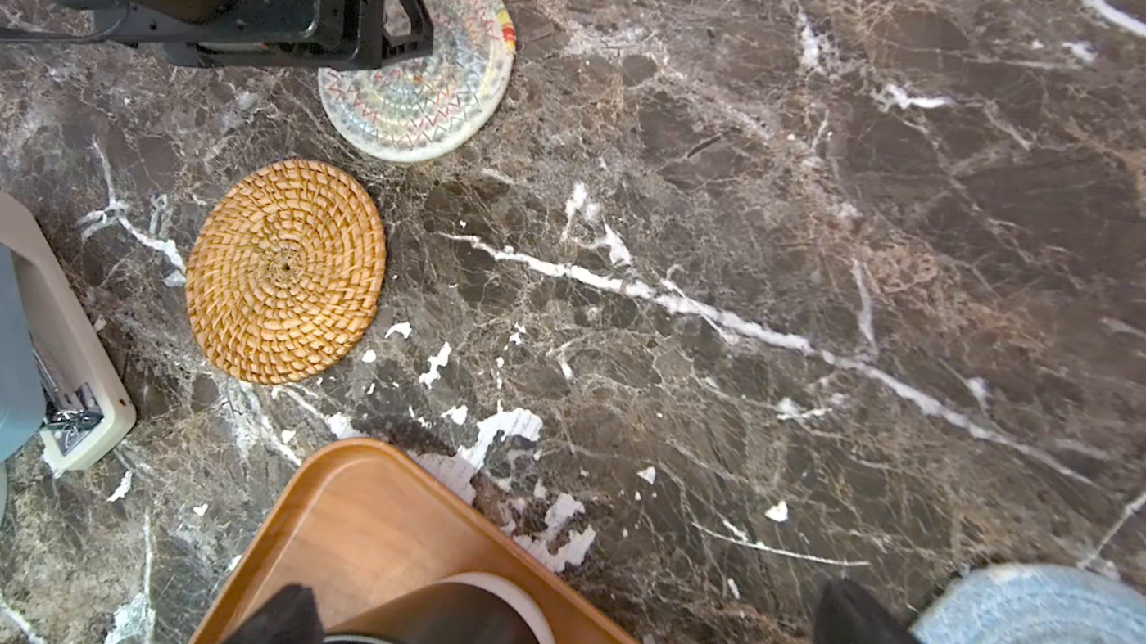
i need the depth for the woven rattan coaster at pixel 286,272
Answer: 272mm.
